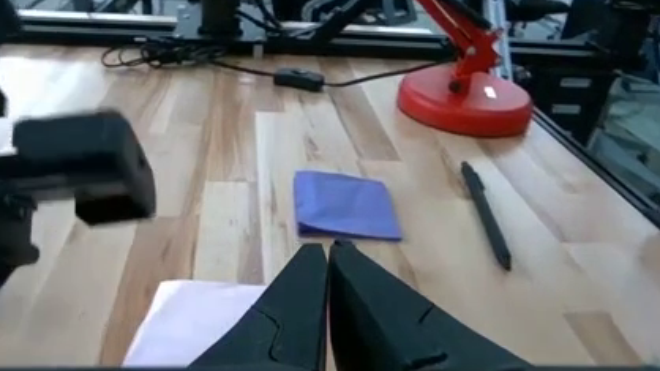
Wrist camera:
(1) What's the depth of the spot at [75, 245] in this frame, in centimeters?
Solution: From the viewpoint of this photo, the spot at [75, 245] is 32.7 centimeters away.
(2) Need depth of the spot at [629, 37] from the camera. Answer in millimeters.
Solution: From the viewpoint of this photo, the spot at [629, 37] is 789 millimeters away.
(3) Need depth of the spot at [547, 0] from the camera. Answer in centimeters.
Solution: Seen from the camera, the spot at [547, 0] lies at a depth of 315.3 centimeters.
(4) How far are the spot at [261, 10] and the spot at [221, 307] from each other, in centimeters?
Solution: A straight line from the spot at [261, 10] to the spot at [221, 307] would be 51.8 centimeters long.
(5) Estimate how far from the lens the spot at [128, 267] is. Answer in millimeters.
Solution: Along the camera's viewing axis, the spot at [128, 267] is 316 millimeters out.
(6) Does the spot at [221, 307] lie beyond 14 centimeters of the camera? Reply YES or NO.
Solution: YES
